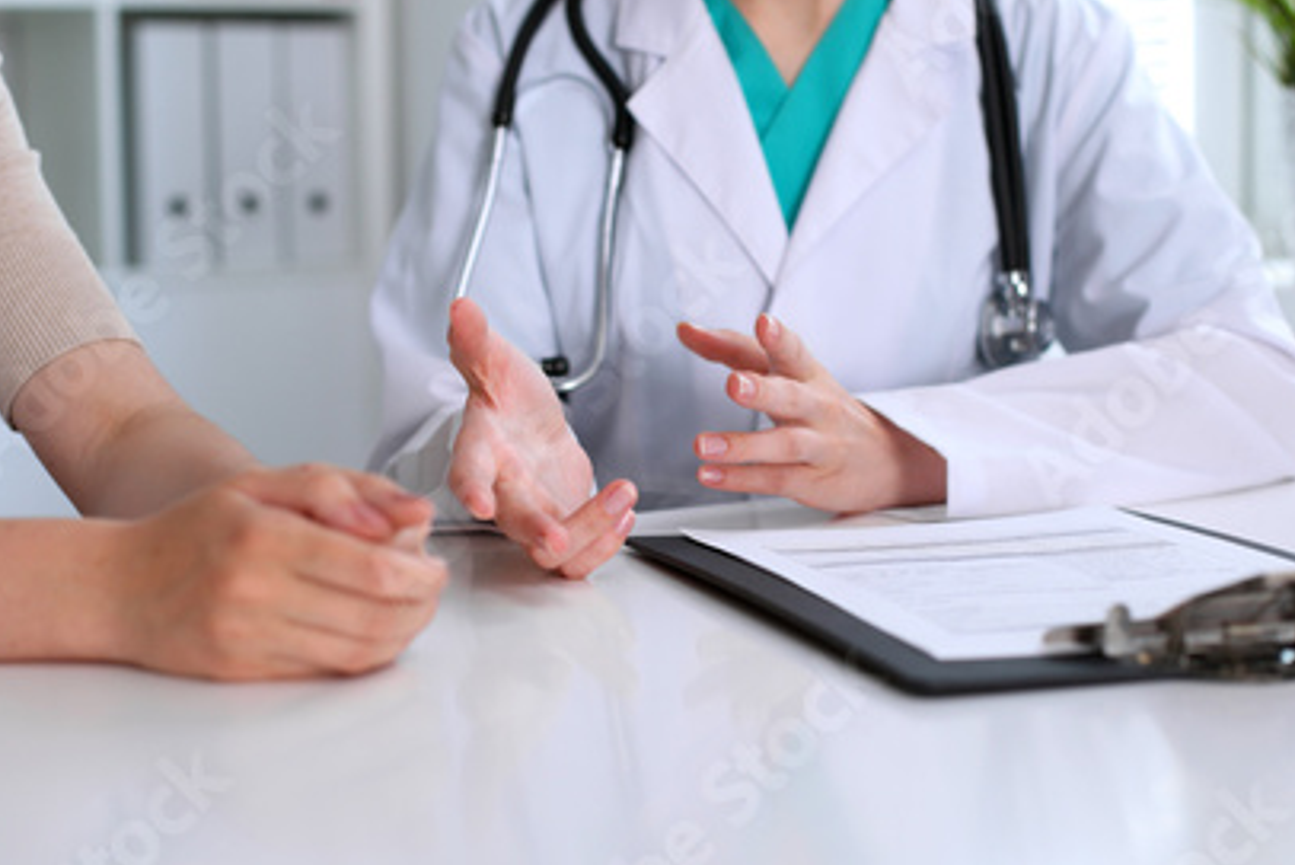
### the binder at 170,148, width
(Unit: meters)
About 0.08 m.

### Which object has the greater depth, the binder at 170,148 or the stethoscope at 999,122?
The binder.

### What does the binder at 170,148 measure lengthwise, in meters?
About 0.27 m.

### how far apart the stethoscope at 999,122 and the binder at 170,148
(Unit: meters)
About 1.31 m.

